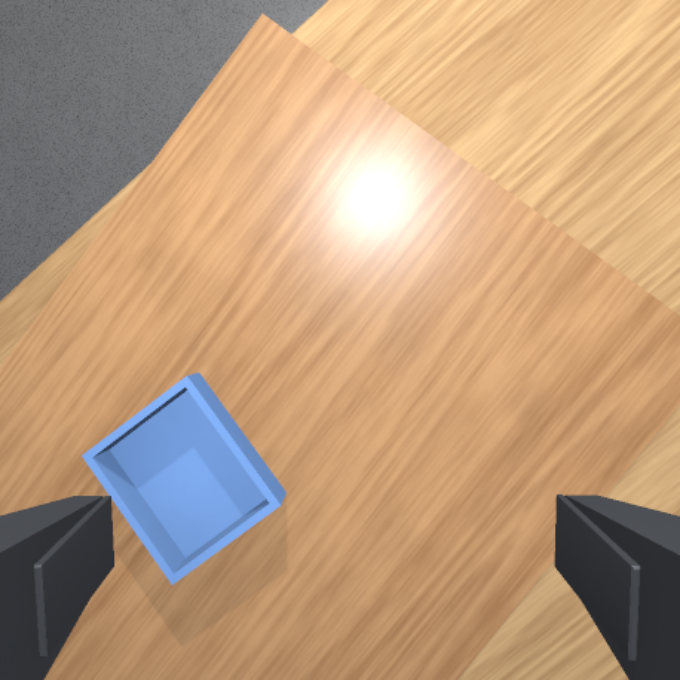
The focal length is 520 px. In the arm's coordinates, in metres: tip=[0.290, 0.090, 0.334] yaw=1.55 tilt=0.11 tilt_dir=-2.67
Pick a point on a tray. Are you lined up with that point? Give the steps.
Tray: pixel (184, 477)
Where the gripper would land: (349, 390)
Error right in the picture ≈ -0.114 m
Error up in the picture ≈ -0.059 m
Picture right, in the arm's axes = (cos(yaw), sin(yaw)) = (cos(1.55), sin(1.55)) = (0.021, 1.000)
Picture up, in the arm's axes = (-sin(yaw), cos(yaw)) = (-1.000, 0.021)
Move = error right × picture right + error up × picture up = -0.114 × (0.021, 1.000) + (-0.059) × (-1.000, 0.021) = (0.057, -0.115) m
Goal = tip + move = (0.290, 0.090) + (0.057, -0.115) = (0.347, -0.025) m
Distance to move = √(0.057² + (-0.115)²) = 0.128 m
Lined up (within 0.02 m)? 0.128 ≥ 0.02, so no
